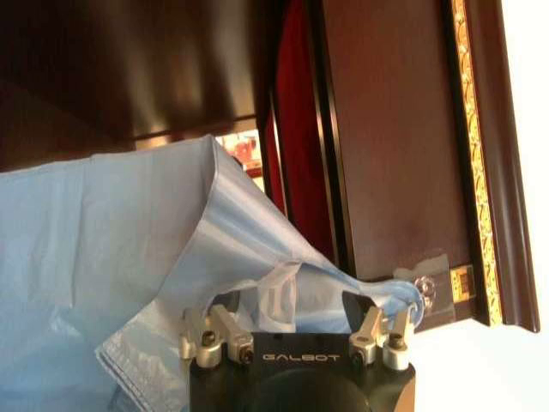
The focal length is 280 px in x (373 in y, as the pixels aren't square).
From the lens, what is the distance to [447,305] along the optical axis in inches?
10.93

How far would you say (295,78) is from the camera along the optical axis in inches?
19.46

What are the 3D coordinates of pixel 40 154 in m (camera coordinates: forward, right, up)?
(0.684, -0.586, 0.100)

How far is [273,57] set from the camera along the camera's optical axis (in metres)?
0.700

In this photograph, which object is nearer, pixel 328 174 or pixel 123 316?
pixel 123 316

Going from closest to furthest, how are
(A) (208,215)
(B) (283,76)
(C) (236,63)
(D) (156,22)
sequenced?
(A) (208,215), (D) (156,22), (B) (283,76), (C) (236,63)

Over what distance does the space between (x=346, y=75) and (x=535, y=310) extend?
0.808ft

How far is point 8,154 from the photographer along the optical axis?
0.607 metres

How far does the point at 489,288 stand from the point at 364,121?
17.3 centimetres

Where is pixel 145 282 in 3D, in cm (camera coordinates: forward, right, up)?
(23.2, -11.1, -4.7)

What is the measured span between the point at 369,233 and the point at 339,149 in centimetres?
6.8

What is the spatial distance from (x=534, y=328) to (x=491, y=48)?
20.6 cm

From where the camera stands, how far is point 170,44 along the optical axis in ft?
1.913

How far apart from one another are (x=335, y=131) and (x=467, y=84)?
0.135 m

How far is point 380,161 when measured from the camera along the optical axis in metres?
0.275

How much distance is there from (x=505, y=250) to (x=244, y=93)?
2.422 feet

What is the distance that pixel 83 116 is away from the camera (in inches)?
30.43

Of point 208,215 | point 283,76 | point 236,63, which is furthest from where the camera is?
point 236,63

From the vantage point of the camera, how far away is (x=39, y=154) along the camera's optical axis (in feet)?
2.242

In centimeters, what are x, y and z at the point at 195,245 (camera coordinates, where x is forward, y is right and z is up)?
(21.9, -6.5, -2.2)

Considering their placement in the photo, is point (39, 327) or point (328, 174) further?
point (328, 174)

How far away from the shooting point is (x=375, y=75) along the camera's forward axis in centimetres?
27.6
